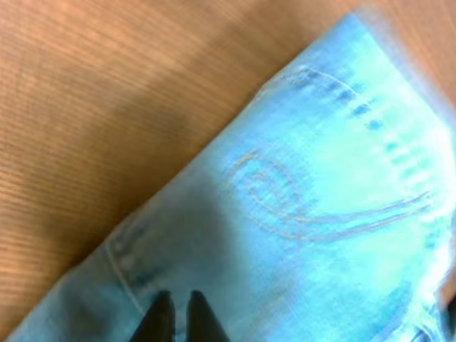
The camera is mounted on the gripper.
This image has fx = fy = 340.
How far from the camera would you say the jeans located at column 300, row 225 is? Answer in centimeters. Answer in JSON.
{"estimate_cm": 18.5}

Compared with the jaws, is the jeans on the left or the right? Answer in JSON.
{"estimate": "right"}

